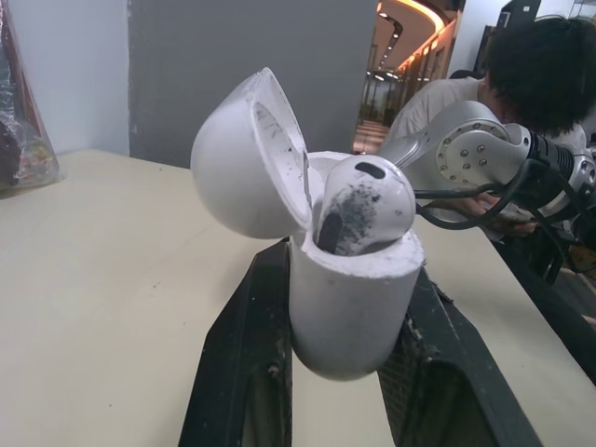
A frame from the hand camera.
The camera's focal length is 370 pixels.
[request] which of the person at (531, 55) and the spot at (514, 291) does the camera see from farther away
Tell me briefly.
[reply] The person at (531, 55) sits farther back.
[request] Which lies at the greater depth: the spot at (223, 313) or the spot at (363, 86)? Tell me briefly.
[reply] Farther: the spot at (363, 86)
[request] How far is the spot at (223, 313) located from the person at (531, 55)? Tell me briefly.
[reply] Looks like 100.9 cm.
[request] the depth at the spot at (273, 122)? Tell me briefly.
[reply] Depth: 6.7 cm.
[request] In this image, is the spot at (502, 73) over 170 cm away from the camera? (yes/no)
[reply] No
